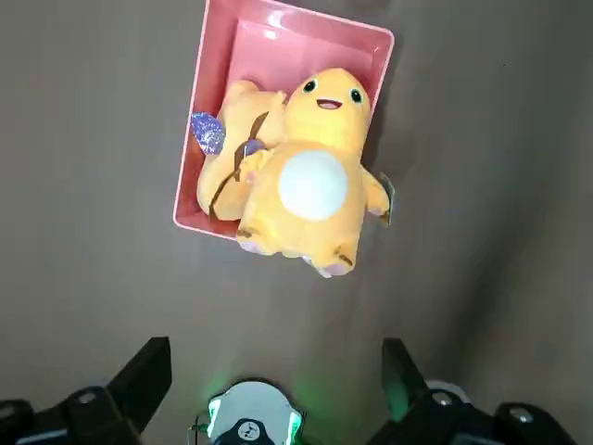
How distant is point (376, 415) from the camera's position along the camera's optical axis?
71.9 cm

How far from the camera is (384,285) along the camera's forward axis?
0.64 m

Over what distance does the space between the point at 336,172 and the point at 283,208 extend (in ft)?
0.24

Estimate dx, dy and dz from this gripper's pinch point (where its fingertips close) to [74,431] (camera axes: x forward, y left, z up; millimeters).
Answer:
(-75, 42, 4)

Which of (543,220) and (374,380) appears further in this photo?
(374,380)

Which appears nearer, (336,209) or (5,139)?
(336,209)

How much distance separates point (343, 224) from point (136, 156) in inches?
15.68

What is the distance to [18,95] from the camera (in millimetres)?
589

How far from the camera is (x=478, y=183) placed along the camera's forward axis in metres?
0.59

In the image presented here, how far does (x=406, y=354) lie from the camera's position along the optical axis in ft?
0.41

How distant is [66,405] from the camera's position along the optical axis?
0.309ft

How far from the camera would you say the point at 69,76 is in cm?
57.7

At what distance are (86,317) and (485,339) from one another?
76.1 centimetres

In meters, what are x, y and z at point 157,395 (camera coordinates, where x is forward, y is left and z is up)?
(0.129, 0.051, -0.061)

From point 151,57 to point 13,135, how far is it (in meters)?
0.28

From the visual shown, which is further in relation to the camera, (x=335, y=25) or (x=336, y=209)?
(x=335, y=25)

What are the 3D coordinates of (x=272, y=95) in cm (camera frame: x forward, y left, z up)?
(47.3, 3.3, 17.5)

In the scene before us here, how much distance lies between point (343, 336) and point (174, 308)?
323mm

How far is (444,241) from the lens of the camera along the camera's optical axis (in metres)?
0.62

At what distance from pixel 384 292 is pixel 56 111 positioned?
2.101 feet

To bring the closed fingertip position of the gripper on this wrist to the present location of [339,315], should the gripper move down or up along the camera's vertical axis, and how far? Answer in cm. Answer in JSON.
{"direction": "down", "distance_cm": 11.2}

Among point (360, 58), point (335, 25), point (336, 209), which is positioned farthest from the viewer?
point (360, 58)

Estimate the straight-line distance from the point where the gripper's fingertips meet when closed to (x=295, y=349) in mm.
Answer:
563

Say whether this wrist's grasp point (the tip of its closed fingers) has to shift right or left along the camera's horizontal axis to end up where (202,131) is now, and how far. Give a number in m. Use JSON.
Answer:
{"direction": "left", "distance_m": 0.116}

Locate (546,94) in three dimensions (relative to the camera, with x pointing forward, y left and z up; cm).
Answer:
(54.7, -38.1, 20.5)

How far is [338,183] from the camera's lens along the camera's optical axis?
1.307 feet

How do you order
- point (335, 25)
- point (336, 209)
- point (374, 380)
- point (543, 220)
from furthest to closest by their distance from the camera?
point (374, 380) > point (543, 220) > point (335, 25) > point (336, 209)
